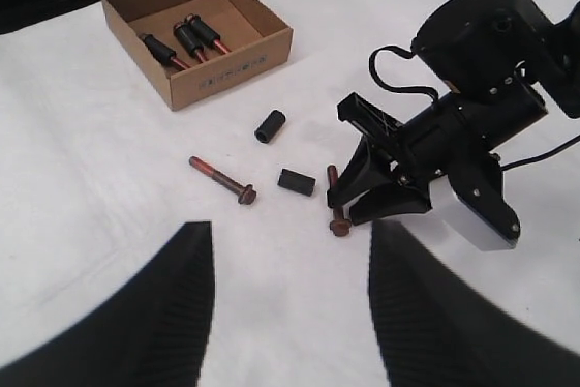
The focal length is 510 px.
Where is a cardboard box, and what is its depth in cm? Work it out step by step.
Pixel: (230, 79)
Endpoints: (129, 55), (257, 0)
Size in the image = √((257 - 129)² + (55 - 0)²) = 139 px
Actual size ≈ 16.1 cm
Depth = focal length × actual size / size in the image = 510 × 16.1 / 139 = 59.1 cm
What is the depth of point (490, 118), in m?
0.345
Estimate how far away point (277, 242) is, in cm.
46.3
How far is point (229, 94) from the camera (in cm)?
56.0
